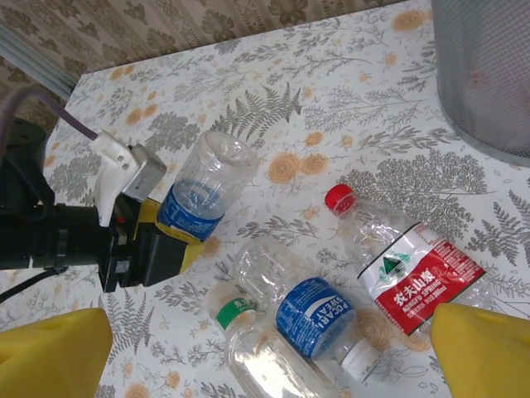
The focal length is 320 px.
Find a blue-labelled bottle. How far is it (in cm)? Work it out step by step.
Position in the image: (219, 166)
Edges: (181, 170), (234, 201)
Span in the image = √((234 − 181)² + (201 − 170)²) = 61 px
Physical span ≈ 6.0 cm
Distance = focal length × physical span / span in the image = 320 × 6.0 / 61 = 31.5 cm
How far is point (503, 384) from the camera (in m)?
0.07
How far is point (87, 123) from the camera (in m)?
0.70
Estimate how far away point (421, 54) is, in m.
0.41
